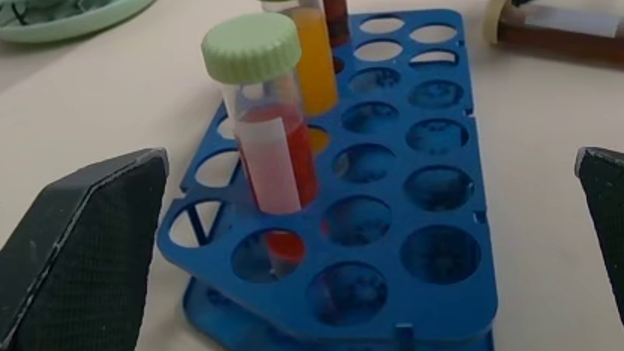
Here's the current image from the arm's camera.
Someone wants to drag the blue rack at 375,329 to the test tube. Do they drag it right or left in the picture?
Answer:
Right.
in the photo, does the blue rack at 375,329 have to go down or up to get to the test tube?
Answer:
Up.
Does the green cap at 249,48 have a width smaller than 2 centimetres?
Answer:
No.
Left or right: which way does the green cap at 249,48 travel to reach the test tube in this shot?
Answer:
Right.
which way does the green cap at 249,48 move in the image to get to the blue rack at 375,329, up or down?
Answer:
Down.
